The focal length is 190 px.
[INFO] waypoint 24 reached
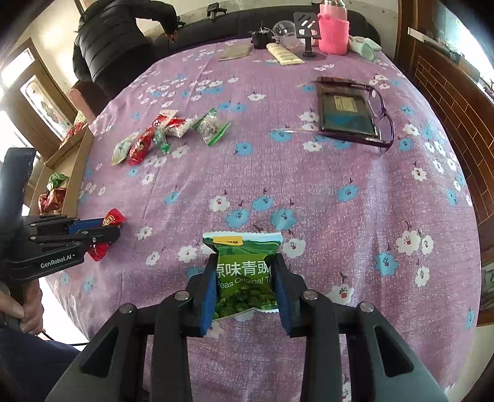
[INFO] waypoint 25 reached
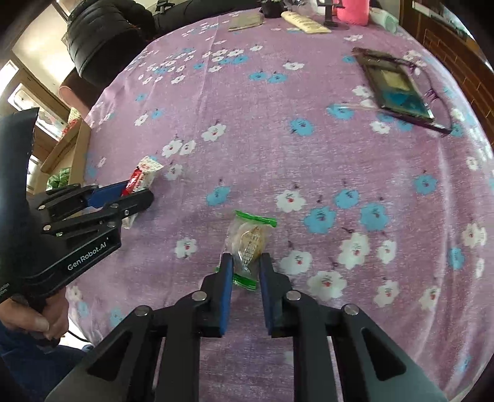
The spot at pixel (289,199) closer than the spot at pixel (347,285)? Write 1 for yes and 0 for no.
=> 0
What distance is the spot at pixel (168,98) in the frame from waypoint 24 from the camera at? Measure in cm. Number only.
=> 32.9
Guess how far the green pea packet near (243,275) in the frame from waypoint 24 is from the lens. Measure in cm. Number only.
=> 10.5
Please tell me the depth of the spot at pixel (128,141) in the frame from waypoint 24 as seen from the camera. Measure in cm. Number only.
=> 26.4
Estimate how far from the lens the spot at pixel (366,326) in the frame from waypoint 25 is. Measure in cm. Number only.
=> 5.0
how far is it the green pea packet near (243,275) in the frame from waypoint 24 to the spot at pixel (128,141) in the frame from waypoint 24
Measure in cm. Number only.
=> 29.9
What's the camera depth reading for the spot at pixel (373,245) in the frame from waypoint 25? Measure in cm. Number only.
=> 10.8
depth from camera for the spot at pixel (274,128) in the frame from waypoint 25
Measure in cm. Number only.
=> 16.2
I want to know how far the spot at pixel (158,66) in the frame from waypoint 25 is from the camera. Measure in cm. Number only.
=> 30.1
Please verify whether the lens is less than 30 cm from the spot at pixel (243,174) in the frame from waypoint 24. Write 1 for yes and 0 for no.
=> 1
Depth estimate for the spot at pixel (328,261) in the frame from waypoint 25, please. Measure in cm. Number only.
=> 11.4
